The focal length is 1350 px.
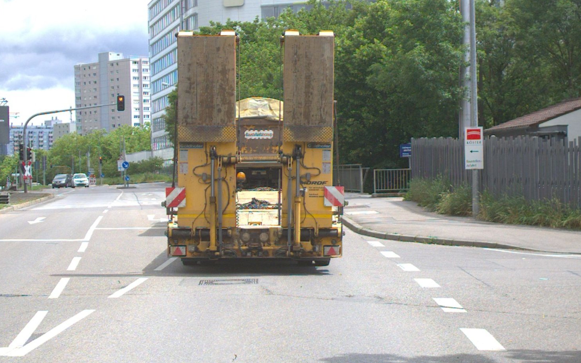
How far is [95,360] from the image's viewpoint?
415 inches

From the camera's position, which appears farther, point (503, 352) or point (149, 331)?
point (149, 331)

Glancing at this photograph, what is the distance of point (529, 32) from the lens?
53200 mm

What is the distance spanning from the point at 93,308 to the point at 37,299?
4.13ft

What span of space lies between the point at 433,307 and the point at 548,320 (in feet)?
4.86

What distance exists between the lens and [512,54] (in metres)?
53.3

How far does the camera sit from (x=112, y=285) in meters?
17.6

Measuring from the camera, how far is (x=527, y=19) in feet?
177

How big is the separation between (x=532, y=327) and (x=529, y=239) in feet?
46.6

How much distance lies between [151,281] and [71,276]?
1391 millimetres

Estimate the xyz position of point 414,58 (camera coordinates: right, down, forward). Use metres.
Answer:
(4.75, -4.70, 52.05)

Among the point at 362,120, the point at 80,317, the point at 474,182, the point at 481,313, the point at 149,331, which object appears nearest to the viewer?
the point at 149,331

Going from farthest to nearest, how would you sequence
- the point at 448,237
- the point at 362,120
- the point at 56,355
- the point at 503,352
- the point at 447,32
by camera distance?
the point at 362,120
the point at 447,32
the point at 448,237
the point at 503,352
the point at 56,355

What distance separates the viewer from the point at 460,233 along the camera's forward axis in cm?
2835

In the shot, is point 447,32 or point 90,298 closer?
point 90,298

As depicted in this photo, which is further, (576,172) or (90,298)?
(576,172)

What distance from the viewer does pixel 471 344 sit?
1191cm

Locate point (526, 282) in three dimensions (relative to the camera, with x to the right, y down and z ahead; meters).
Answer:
(3.24, 1.38, 18.70)

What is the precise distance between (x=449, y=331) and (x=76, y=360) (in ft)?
12.7

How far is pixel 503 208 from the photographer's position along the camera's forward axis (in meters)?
31.0

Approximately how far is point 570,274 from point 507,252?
17.7 ft

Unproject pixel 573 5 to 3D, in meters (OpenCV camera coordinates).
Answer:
(11.00, -6.81, 52.89)

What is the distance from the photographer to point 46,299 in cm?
1556
